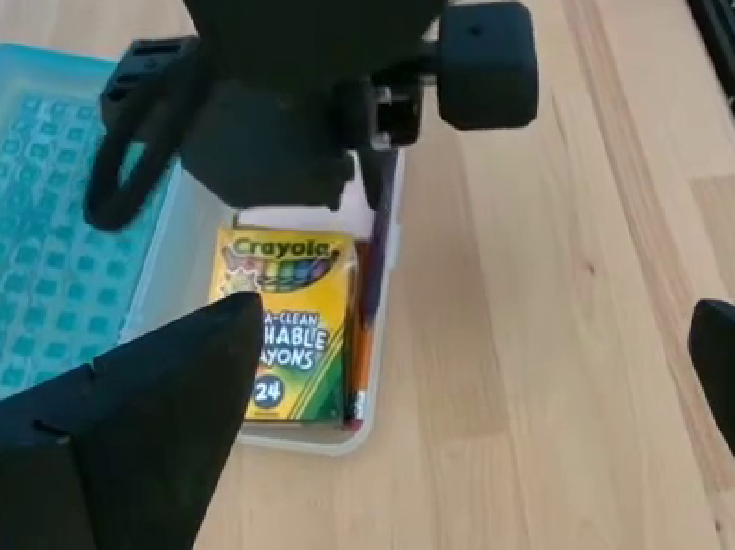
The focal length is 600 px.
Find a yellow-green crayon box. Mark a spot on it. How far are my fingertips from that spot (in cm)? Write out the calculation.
Where the fingertips would meet: pixel (478, 328), depth ~ 11.0 cm
Yellow-green crayon box: pixel (284, 263), depth ~ 30.9 cm
Forward = object depth - fingertip depth = 30.9 - 11.0 = 19.9 cm
Right of the fingertips ~ -8.2 cm
Down from the fingertips ~ 0.2 cm
Straight-line distance = sqrt(forward**2 + right**2 + down**2) = sqrt(19.9**2 + (-8.2)**2 + 0.2**2) = 21.5 cm
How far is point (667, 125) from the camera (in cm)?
39.8
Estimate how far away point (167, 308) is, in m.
0.339
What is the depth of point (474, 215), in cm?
36.7
